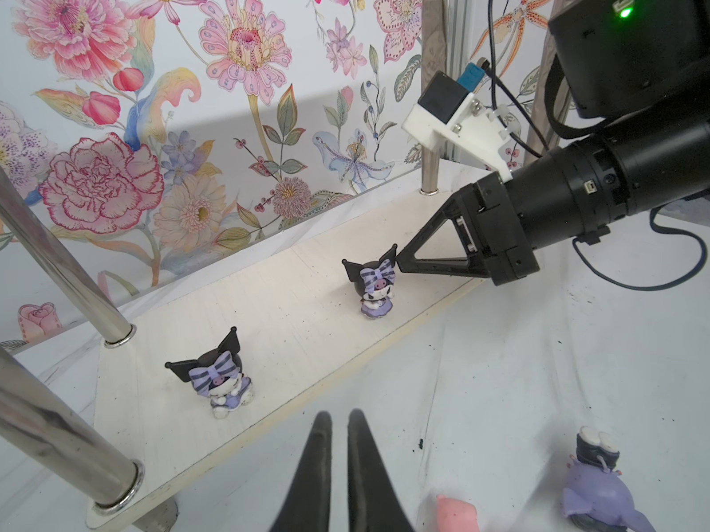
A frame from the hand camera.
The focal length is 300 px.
fingers -> the purple figurine @ [597, 503]: lateral, vertical, depth (centimeters)? A rough figure will do.
17 centimeters to the right / 14 centimeters down / 5 centimeters forward
